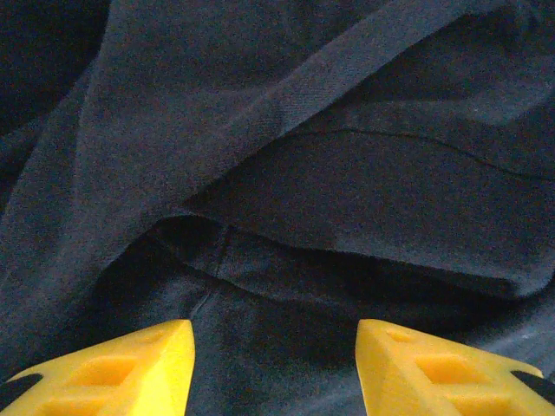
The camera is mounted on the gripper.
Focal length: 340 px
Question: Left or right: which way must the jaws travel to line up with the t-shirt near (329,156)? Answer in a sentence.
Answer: I'd say right.

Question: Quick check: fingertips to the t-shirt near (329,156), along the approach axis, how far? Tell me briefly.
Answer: 3 centimetres more.

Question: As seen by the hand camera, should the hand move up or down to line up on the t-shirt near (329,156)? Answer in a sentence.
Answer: Go up.

